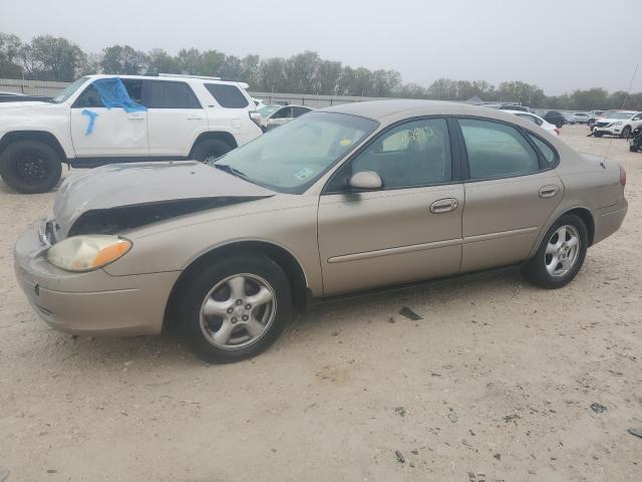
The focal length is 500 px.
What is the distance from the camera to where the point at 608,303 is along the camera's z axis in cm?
428

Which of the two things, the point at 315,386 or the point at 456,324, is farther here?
the point at 456,324

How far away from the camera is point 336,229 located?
3232 millimetres

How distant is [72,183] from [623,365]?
3.89 meters

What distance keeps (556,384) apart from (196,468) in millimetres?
2136

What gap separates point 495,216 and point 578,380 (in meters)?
1.31

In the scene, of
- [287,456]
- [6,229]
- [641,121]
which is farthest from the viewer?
[641,121]

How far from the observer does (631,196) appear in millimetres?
9180

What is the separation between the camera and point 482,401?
2.85 meters

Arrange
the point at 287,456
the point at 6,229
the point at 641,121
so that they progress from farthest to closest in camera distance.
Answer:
the point at 641,121 > the point at 6,229 > the point at 287,456

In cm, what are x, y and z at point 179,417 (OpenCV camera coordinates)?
(-74, 92, 263)

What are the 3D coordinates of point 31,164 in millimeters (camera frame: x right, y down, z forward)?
(-4577, -1214, 7984)

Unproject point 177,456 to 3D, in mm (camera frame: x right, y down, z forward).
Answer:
(-670, 1001, 2350)

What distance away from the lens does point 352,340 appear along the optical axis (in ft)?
11.5

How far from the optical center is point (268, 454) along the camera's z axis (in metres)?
2.39

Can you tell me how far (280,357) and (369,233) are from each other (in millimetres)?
998

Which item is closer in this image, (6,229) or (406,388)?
(406,388)

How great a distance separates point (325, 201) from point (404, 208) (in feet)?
1.97

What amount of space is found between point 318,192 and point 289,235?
355 millimetres

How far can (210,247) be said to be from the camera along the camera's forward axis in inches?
113

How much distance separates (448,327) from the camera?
373 centimetres

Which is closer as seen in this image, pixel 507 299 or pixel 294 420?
pixel 294 420

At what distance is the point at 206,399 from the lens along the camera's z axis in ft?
9.12
